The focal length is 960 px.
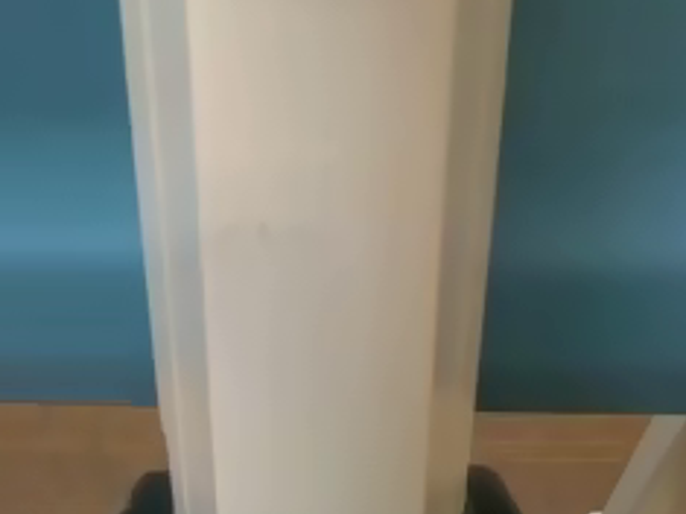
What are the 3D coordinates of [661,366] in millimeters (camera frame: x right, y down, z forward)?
(32, 11, 98)

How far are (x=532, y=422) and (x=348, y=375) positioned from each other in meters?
0.303

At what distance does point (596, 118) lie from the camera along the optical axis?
8.8 centimetres

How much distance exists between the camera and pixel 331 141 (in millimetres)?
59

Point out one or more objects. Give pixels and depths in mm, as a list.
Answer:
- smooth white pipette (316, 159): 60 mm

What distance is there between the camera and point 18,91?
0.300 ft

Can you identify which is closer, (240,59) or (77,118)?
(240,59)

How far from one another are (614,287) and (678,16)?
2.7cm

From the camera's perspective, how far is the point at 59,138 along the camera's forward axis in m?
0.093

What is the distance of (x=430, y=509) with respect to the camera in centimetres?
7.7

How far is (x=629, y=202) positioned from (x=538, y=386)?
0.072 ft

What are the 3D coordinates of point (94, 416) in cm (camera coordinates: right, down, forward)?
(-9.5, 6.1, 36.9)

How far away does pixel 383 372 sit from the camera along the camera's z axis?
0.068 m

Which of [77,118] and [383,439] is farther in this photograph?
[77,118]

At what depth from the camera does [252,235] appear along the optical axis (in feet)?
0.206

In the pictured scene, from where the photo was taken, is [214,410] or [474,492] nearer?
[214,410]

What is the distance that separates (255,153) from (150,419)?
1.059ft

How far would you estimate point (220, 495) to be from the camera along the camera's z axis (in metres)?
0.075
